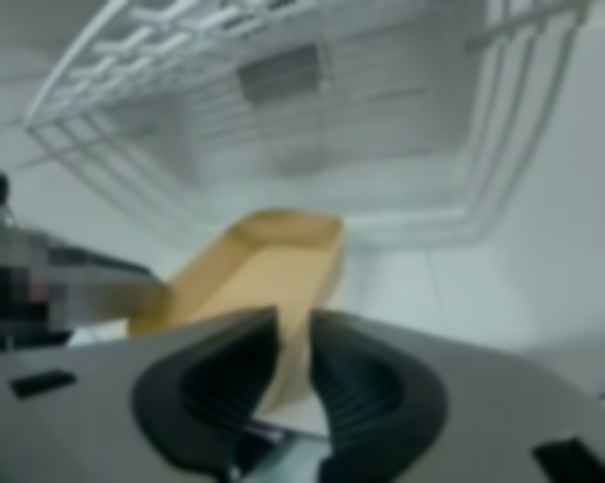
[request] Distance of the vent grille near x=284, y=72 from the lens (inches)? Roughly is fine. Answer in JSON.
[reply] {"answer_in": 8}
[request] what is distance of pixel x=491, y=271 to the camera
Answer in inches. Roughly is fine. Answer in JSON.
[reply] {"answer_in": 7}
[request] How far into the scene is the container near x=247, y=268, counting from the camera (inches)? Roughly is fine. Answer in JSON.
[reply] {"answer_in": 9}
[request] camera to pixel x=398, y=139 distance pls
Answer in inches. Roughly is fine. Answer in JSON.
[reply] {"answer_in": 8}
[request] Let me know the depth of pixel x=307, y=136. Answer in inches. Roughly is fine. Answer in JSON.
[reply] {"answer_in": 9}
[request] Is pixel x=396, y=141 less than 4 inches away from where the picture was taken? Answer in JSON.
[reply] {"answer": false}
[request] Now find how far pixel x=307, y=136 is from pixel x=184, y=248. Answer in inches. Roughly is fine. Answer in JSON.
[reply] {"answer_in": 9}
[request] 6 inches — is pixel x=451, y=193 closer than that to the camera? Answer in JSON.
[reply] {"answer": false}
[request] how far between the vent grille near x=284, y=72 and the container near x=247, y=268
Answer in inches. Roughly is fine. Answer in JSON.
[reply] {"answer_in": 8}
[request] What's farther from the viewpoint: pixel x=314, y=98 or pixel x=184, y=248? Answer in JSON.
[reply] {"answer": "pixel x=184, y=248"}
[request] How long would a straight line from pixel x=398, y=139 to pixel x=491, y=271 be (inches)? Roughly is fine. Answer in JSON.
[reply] {"answer_in": 6}
